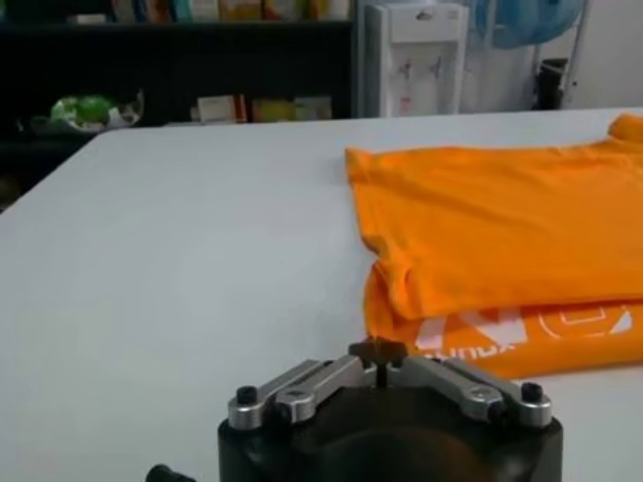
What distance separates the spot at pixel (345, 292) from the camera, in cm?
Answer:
approximately 28.2 cm
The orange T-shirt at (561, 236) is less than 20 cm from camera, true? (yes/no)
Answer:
no
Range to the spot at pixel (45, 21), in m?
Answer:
approximately 1.632 m
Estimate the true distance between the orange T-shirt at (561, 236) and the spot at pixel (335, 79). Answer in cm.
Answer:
approximately 156.4 cm
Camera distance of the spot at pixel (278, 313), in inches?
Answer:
approximately 10.6 in
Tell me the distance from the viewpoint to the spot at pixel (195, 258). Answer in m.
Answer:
approximately 0.325 m
